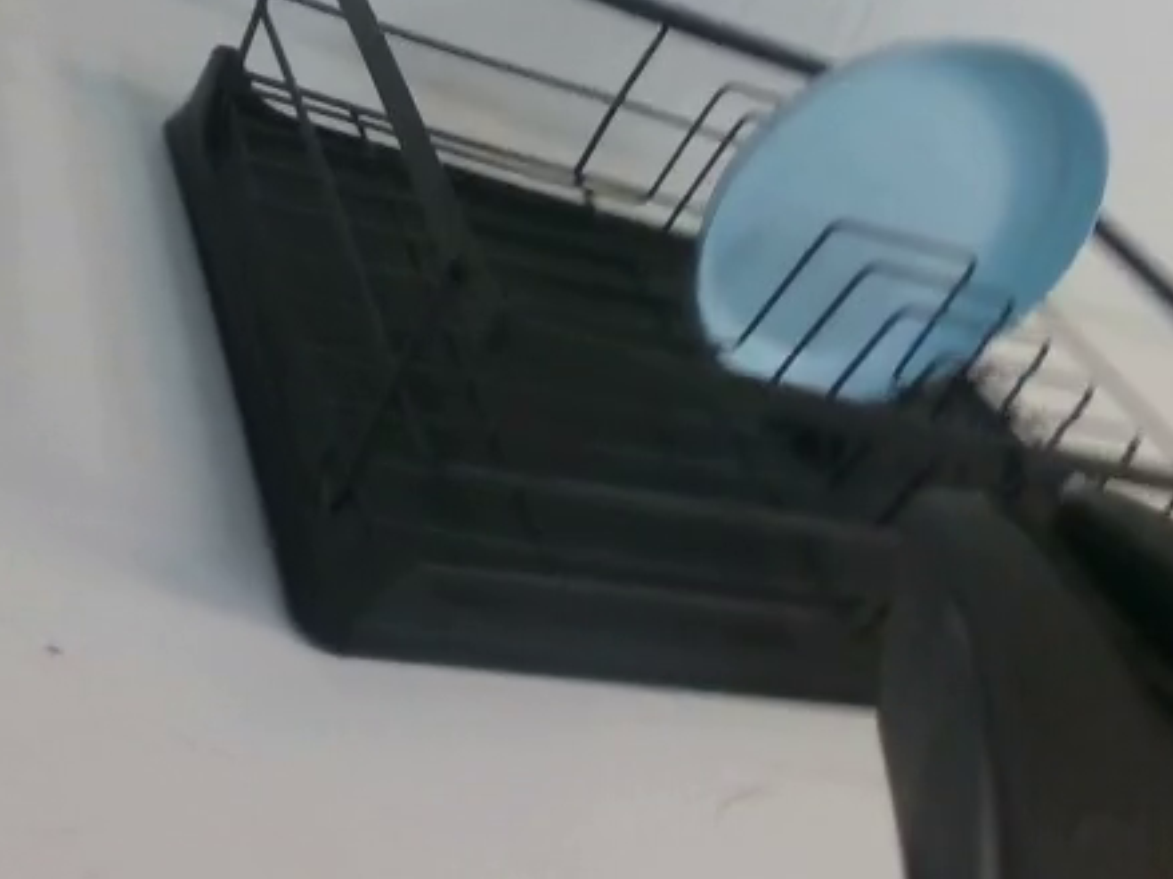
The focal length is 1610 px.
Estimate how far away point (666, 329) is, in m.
0.717
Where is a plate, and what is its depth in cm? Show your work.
Pixel: (904, 209)
Endpoints: (723, 356), (1070, 75)
Apparent size = √((1070 − 723)² + (356 − 75)²) = 447 px
Real size ≈ 17.8 cm
Depth = focal length × real size ÷ apparent size = 1610 × 17.8 ÷ 447 = 64.1 cm
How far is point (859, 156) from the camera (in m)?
0.665
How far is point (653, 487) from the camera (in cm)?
60.0
